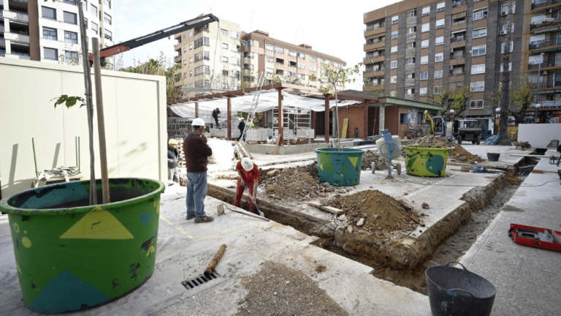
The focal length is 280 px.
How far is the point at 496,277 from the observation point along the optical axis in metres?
2.84

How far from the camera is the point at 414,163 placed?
28.6ft

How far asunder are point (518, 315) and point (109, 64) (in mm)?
30483

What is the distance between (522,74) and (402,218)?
1923 inches

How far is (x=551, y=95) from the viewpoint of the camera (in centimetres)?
3894

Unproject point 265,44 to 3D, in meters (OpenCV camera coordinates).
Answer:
(-2.81, -21.28, 53.31)

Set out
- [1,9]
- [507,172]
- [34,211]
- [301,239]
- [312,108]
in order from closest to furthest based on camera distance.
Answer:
[34,211]
[301,239]
[507,172]
[312,108]
[1,9]

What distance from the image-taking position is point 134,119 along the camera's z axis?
6.42 metres

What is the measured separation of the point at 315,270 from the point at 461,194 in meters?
4.85

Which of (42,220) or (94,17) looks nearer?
(42,220)

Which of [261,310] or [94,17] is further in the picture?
[94,17]

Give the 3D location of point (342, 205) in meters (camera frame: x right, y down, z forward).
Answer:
(1.14, 0.88, 5.24)

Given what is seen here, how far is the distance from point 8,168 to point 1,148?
36 cm

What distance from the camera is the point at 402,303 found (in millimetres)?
2473

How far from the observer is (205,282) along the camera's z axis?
9.14 feet

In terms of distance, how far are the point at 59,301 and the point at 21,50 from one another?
48653 mm

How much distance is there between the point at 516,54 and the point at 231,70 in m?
43.2

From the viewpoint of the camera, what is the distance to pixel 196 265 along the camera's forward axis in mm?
3139

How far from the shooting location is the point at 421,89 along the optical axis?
46781 millimetres

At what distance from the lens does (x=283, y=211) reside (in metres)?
5.41

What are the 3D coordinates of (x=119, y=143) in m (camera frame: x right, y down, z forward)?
(-3.48, -0.32, 6.14)

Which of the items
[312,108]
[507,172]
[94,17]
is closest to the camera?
[507,172]

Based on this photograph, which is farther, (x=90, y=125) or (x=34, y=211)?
(x=90, y=125)
